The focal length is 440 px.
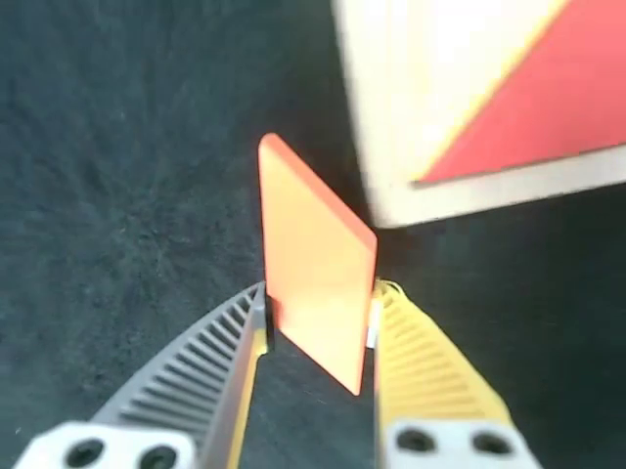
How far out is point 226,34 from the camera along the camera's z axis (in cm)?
10.4

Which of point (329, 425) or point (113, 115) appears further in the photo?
point (329, 425)

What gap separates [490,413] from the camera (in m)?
0.081

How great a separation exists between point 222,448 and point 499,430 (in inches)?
1.90

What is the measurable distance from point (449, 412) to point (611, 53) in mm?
88

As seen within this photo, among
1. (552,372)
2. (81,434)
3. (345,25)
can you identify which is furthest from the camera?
(552,372)

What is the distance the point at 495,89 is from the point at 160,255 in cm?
10.0

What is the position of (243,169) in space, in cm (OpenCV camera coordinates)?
(-1.6, -1.6, 11.9)

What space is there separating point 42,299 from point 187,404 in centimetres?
8.1

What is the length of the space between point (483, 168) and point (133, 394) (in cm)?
9.7

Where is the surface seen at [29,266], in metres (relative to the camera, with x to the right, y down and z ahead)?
(-0.081, 0.011, 0.133)

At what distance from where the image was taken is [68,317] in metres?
0.142

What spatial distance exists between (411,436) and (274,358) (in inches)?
3.12

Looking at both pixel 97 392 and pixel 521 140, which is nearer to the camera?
pixel 521 140

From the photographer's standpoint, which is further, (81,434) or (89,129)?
(89,129)

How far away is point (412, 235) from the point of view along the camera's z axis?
0.423ft

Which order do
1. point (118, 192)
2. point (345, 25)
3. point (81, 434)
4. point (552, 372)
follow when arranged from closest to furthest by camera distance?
point (81, 434)
point (345, 25)
point (118, 192)
point (552, 372)

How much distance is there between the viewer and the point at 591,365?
15.1 cm

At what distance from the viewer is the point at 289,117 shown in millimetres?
113

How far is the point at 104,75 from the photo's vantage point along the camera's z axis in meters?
0.108

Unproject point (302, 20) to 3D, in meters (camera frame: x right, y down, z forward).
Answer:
(0.000, -0.048, 0.102)

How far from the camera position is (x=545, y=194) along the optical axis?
0.119 m

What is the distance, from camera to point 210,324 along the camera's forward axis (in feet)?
0.351
